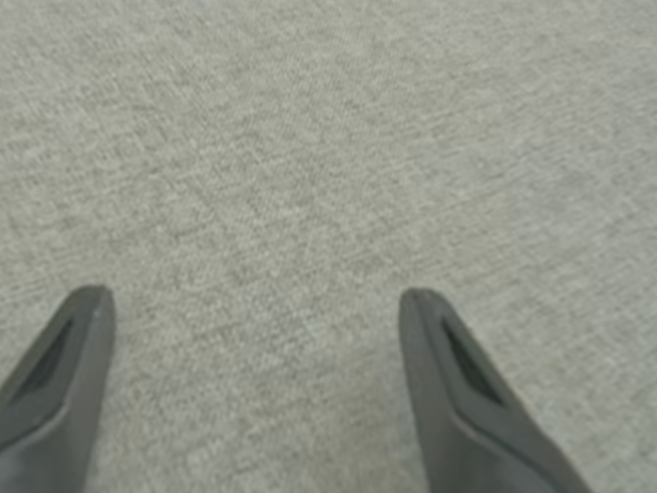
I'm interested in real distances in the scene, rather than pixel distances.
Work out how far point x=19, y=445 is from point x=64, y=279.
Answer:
4 centimeters
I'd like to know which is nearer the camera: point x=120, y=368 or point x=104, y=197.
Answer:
Point x=120, y=368
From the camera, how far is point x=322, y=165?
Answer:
14 centimeters
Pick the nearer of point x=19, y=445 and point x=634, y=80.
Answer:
Point x=19, y=445
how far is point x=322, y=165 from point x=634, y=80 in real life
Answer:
9 centimeters
